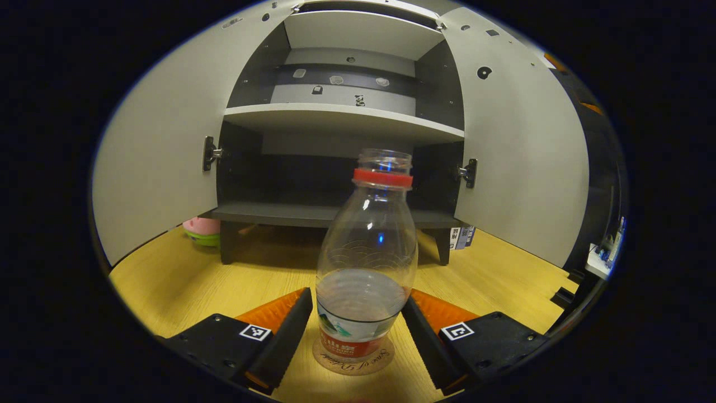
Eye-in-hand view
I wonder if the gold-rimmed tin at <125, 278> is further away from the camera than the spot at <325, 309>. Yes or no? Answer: No gold-rimmed tin in view, so I can't say.
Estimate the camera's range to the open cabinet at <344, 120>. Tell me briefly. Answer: Around 311 mm.
